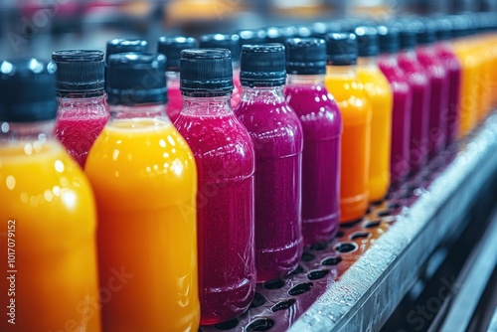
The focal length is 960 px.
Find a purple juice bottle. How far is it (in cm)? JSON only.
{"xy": [219, 184], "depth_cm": 67.0}
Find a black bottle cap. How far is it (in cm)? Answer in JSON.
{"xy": [136, 79], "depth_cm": 60.0}
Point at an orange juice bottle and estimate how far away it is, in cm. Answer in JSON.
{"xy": [352, 124], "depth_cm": 86.0}
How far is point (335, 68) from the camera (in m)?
0.86
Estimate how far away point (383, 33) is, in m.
0.96
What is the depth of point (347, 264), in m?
0.78
